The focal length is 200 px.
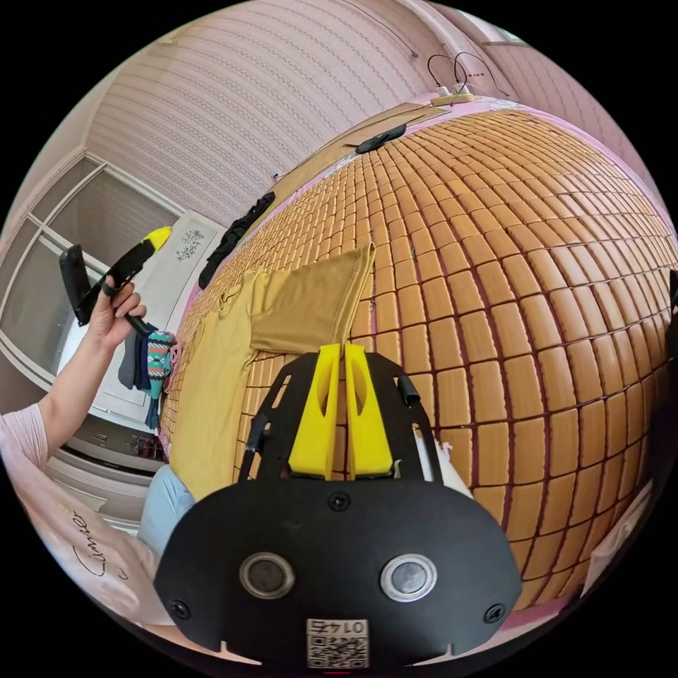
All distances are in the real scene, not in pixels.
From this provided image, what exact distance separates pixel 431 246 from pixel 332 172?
1.785 feet

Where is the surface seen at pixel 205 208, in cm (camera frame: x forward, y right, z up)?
(136.4, -123.3, 128.5)

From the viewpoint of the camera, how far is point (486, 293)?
12.0 centimetres

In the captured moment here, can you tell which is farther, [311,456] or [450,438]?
[450,438]

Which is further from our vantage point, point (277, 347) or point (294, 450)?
point (277, 347)

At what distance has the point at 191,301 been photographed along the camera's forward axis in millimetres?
1236

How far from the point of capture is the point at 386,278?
0.616 ft

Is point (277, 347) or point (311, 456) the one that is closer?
point (311, 456)

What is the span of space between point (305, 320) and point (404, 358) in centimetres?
13.7

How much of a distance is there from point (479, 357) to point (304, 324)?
190 millimetres

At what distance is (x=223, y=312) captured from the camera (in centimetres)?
50.6

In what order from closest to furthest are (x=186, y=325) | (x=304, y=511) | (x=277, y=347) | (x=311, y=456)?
1. (x=304, y=511)
2. (x=311, y=456)
3. (x=277, y=347)
4. (x=186, y=325)

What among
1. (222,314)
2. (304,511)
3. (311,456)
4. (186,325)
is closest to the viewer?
(304,511)

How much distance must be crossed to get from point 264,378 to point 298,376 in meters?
0.18

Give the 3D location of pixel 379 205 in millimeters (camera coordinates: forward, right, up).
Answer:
(247, 63, 206)

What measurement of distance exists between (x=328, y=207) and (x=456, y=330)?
14.82 inches

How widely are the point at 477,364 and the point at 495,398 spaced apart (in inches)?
1.00

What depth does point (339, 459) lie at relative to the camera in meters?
0.15

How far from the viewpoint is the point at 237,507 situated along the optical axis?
1.56 inches

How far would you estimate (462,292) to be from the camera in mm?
133

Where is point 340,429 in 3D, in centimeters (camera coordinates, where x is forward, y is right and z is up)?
(15.8, 0.3, -7.0)

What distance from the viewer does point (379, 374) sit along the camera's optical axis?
0.308 ft

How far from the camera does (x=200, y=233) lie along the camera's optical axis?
1.40 m
